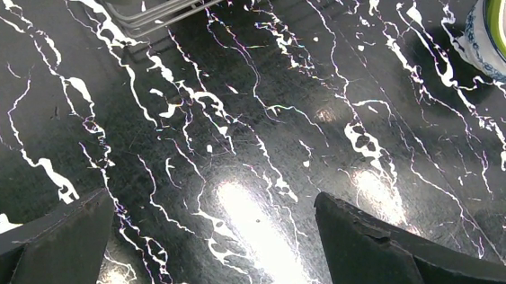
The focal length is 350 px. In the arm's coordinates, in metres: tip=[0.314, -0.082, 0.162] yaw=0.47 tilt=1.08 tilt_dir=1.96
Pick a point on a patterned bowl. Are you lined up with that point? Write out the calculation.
Patterned bowl: at (483, 54)
Where the gripper would land, going straight down: (187, 214)
Offset right in the picture ≈ 0.270 m
Offset up in the picture ≈ 0.152 m
Picture right, in the arm's axes = (cos(yaw), sin(yaw)) = (cos(0.47), sin(0.47)) = (0.892, 0.453)
Picture up, in the arm's axes = (-sin(yaw), cos(yaw)) = (-0.453, 0.892)
Move = offset right * picture right + offset up * picture up = 0.270 * (0.892, 0.453) + 0.152 * (-0.453, 0.892) = (0.172, 0.258) m
Target = tip + move = (0.314, -0.082) + (0.172, 0.258) = (0.486, 0.176) m
Distance to move = sqrt(0.172^2 + 0.258^2) = 0.310 m
Lined up (within 0.02 m)? 0.310 >= 0.02, so no
